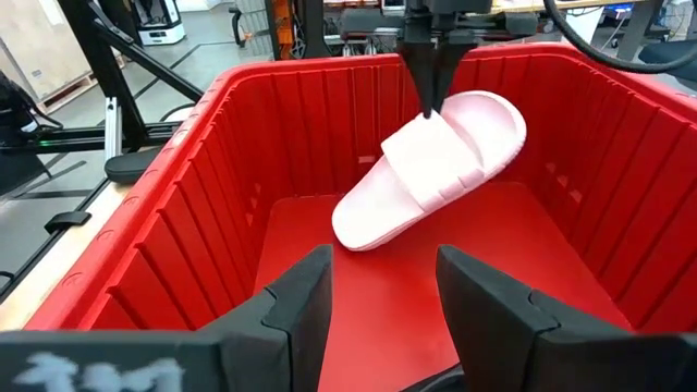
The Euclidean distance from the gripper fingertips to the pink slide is twenty-five centimetres.
